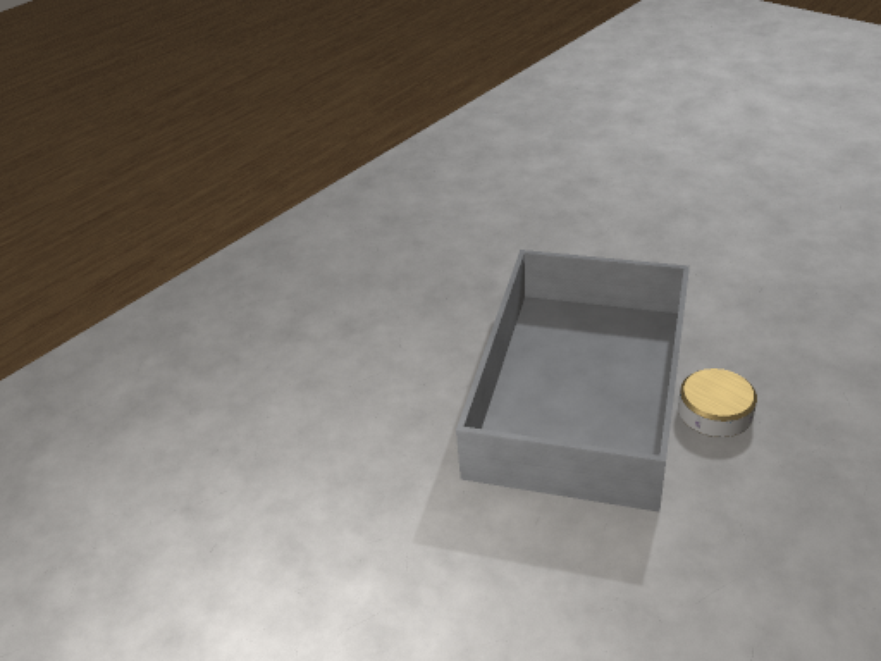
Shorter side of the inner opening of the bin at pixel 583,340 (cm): 20.4
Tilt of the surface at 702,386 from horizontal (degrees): 0
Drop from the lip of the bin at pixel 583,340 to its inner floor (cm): 7.3
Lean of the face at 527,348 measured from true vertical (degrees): 90
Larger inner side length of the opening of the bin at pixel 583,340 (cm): 31.9
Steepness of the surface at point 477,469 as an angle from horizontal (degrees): 90
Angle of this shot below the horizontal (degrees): 40
